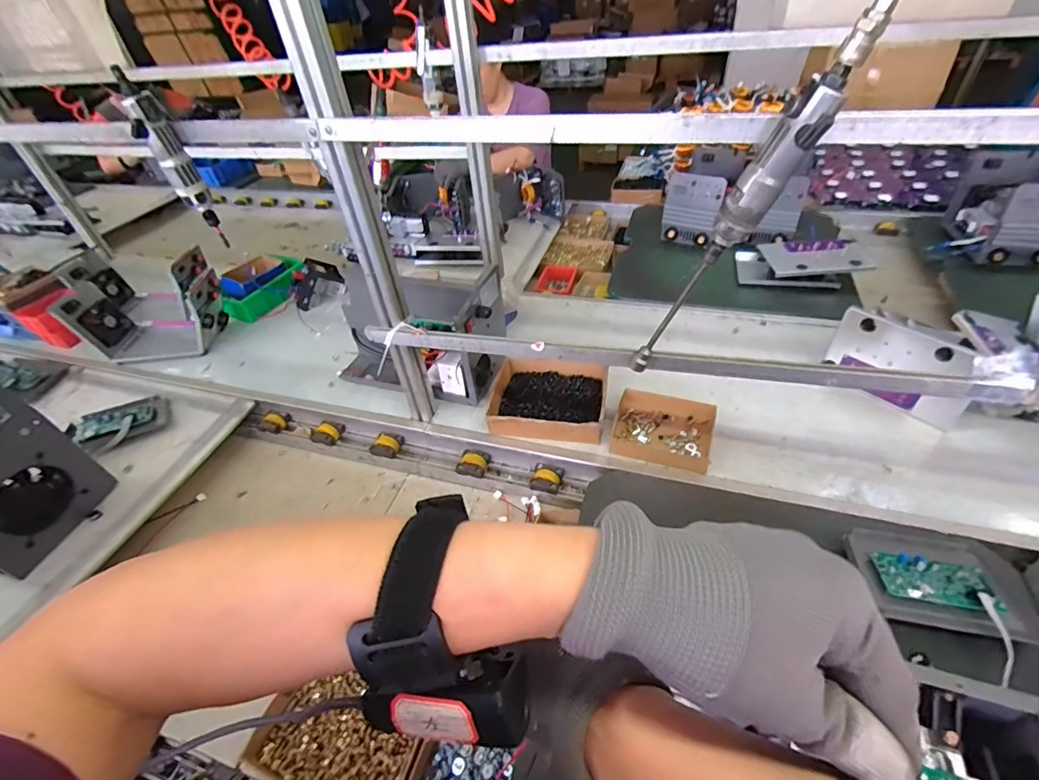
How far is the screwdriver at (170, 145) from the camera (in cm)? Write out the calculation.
Edges: (113, 66), (229, 247)
Real span across the line of sight ≈ 31.2 cm
Apparent span = √((229 - 113)² + (247 - 66)²) = 215 px
Focal length ≈ 480 px
Distance from the camera = focal length · real span / apparent span = 480 · 31.2 / 215 = 69.7 cm
